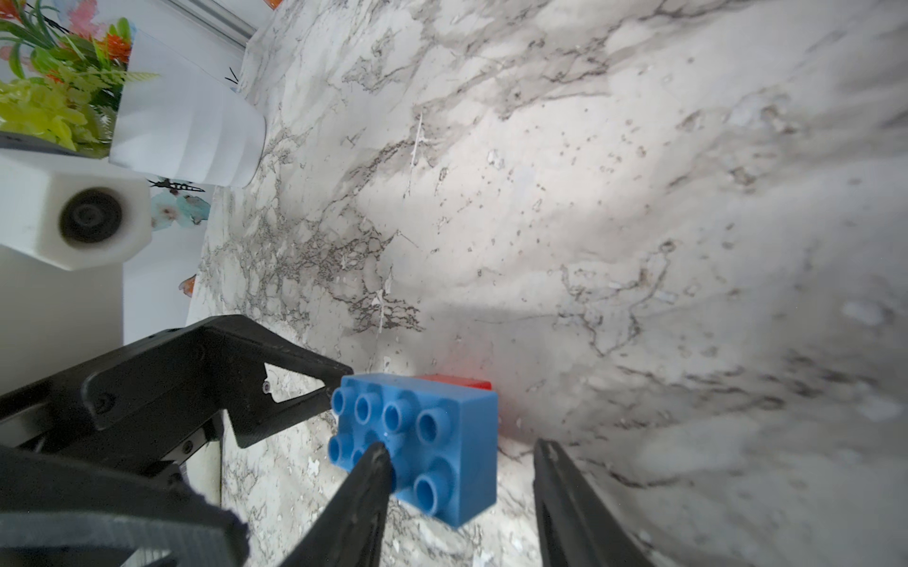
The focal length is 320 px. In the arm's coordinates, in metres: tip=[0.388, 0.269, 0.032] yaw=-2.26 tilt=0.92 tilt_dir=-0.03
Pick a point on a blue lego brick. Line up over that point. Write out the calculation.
Blue lego brick: pixel (432, 441)
Spot straight below the gripper: (458, 462)
Offset right in the image ≈ 0.003 m
Offset up in the image ≈ 0.008 m
Image right, in the arm's axes = (cos(yaw), sin(yaw)) = (cos(-2.26), sin(-2.26)) = (-0.636, -0.772)
Image up, in the arm's axes = (-sin(yaw), cos(yaw)) = (0.772, -0.636)
Move = offset right × image right + offset up × image up = 0.003 × (-0.636, -0.772) + 0.008 × (0.772, -0.636) = (0.004, -0.007) m
Goal = tip + move = (0.388, 0.269) + (0.004, -0.007) = (0.392, 0.262) m
Length of the move = √(0.004² + (-0.007)²) = 0.008 m
Already lined up (within 0.02 m)? 0.008 < 0.02, so yes
